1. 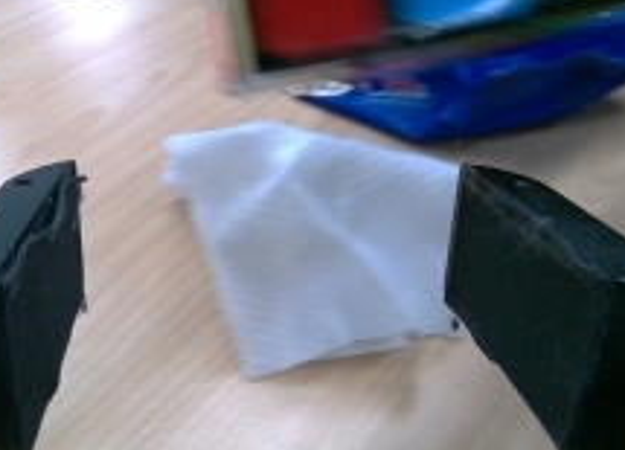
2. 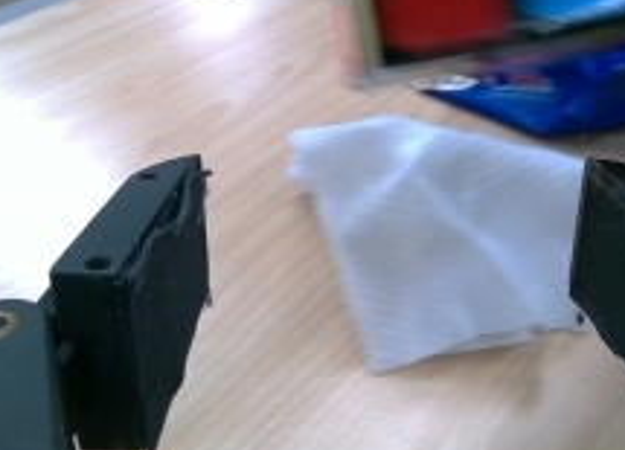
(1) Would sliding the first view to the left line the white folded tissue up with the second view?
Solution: no
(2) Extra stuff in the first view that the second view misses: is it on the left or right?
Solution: right
